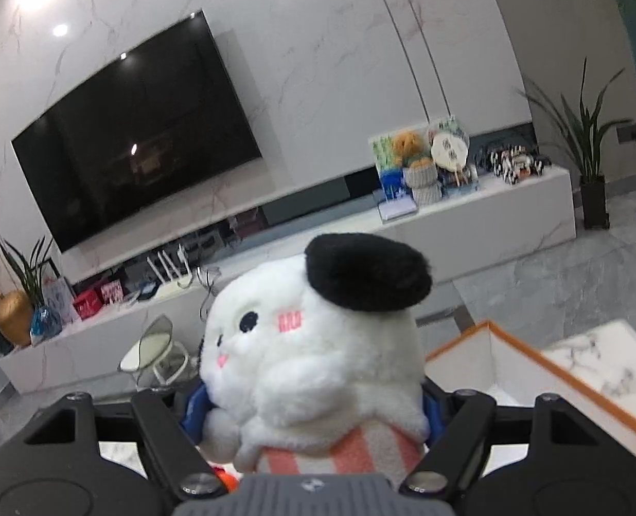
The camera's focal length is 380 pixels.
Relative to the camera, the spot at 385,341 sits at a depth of 0.10m.
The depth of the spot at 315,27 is 1.42m.
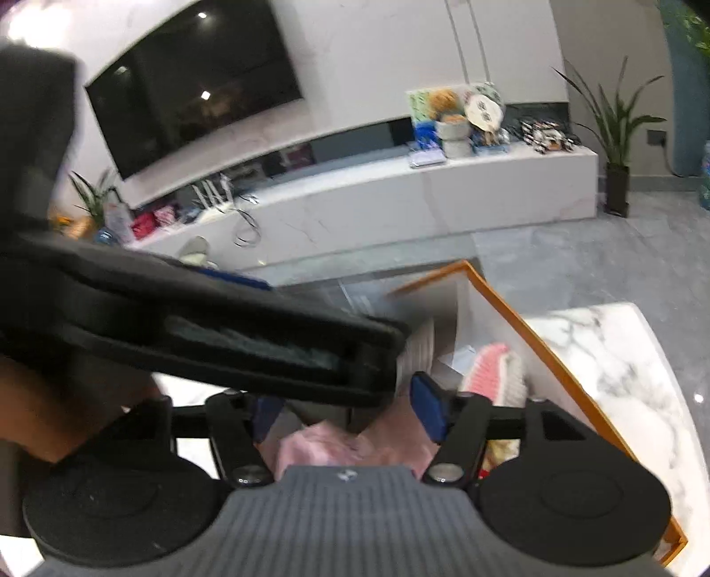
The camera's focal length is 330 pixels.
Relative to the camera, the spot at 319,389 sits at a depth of 0.07m.
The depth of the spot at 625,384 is 0.25m.
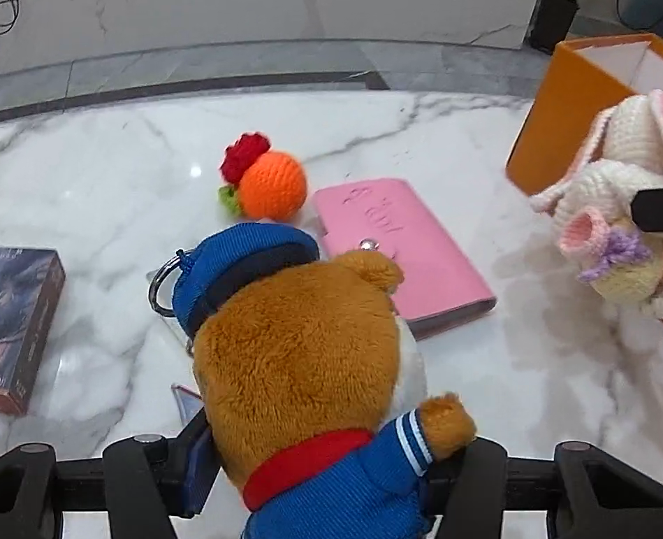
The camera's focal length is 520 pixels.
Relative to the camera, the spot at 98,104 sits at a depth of 1.09m.
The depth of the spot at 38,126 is 0.36m.
